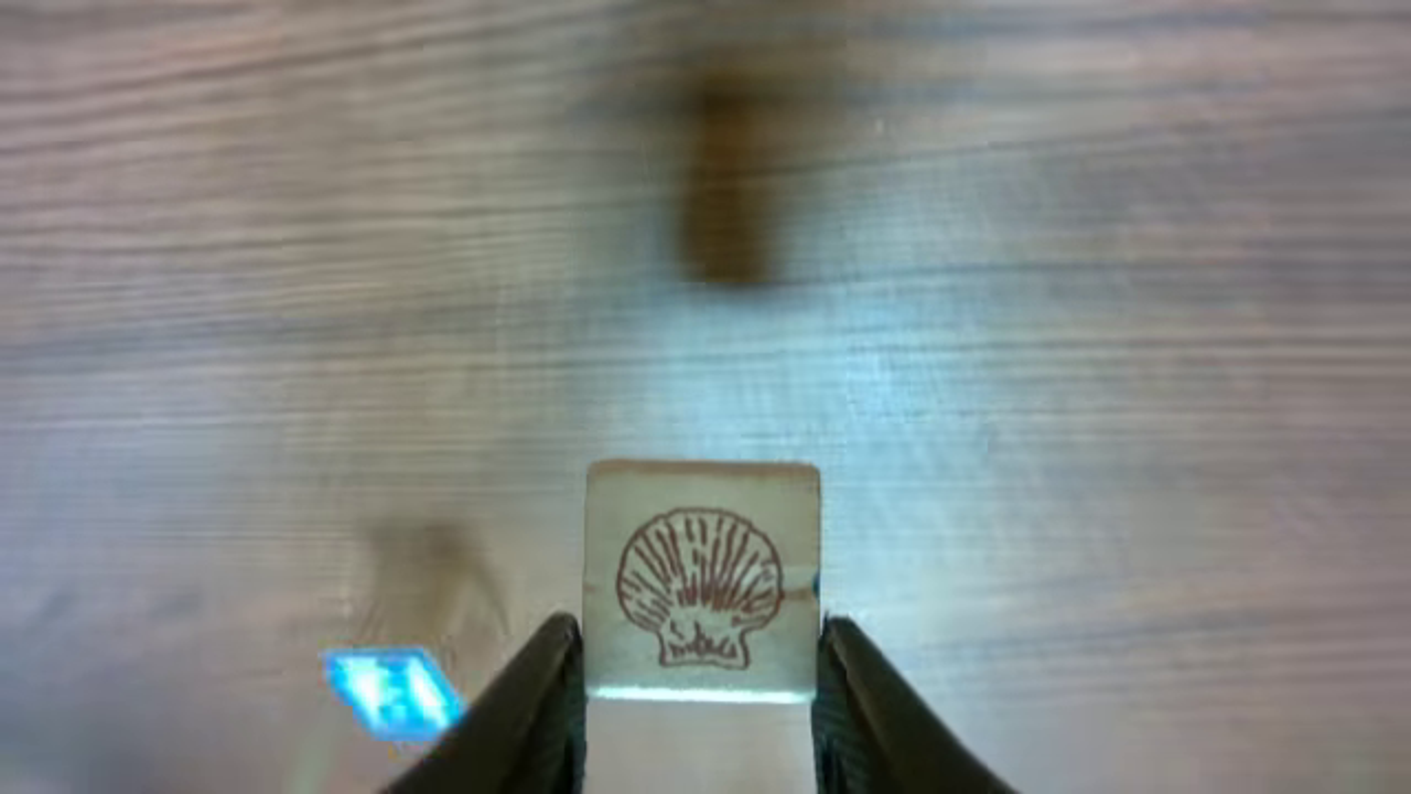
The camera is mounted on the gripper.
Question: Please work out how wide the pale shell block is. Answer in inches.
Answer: Approximately 1.1 in.

